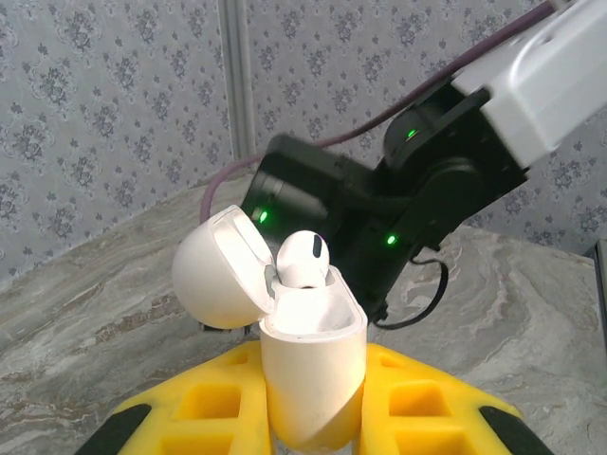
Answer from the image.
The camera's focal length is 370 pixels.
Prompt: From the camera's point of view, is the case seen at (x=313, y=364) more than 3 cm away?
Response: Yep

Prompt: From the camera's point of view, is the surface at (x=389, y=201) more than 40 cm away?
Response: Nope

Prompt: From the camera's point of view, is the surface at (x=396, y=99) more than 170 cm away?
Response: Nope

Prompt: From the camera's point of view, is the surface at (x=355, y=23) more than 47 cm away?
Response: Yep

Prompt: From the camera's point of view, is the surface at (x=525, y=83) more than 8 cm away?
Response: Yep

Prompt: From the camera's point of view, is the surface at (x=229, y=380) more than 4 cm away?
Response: Yep

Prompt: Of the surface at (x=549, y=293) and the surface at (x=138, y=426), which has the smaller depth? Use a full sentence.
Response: Of the surface at (x=549, y=293) and the surface at (x=138, y=426), the lower depth value goes to the surface at (x=138, y=426).

